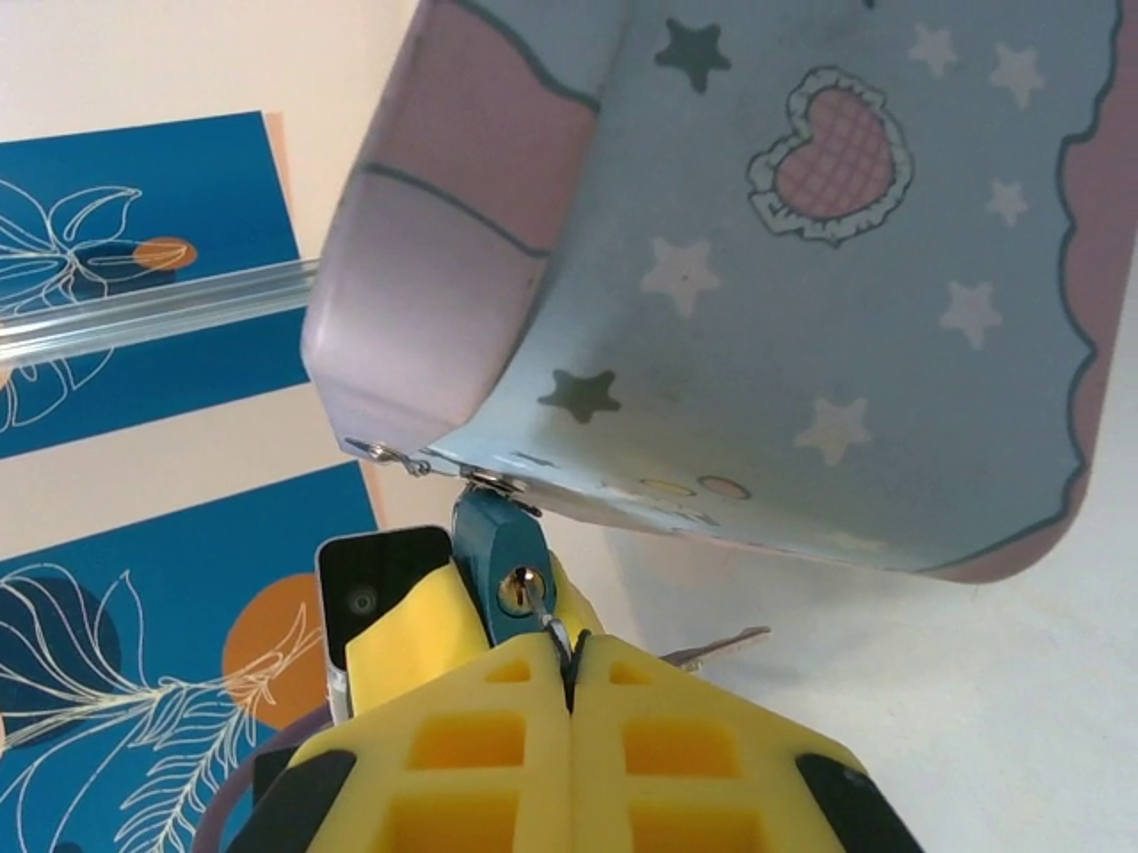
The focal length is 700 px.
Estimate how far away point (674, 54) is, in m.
0.077
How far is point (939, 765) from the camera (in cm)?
20.1
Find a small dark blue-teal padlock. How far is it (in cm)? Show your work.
Pixel: (484, 542)
Edge pixels: (463, 574), (547, 542)
Size in pixels = sqrt((547 - 463)^2 + (574 - 542)^2) = 90 px
True size: about 1.7 cm
Depth = focal length * true size / size in pixels = 700 * 1.7 / 90 = 13.2 cm
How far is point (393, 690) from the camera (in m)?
0.121
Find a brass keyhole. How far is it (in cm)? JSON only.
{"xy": [521, 589], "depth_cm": 11.8}
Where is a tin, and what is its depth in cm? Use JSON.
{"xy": [801, 267], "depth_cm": 8.0}
